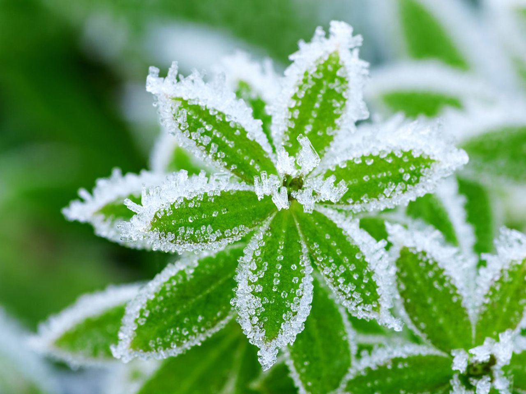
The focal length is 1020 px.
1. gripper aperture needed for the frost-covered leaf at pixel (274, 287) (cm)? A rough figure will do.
1cm
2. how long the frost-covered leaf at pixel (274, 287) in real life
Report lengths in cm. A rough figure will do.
2cm
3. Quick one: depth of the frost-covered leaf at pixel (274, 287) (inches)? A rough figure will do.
5in
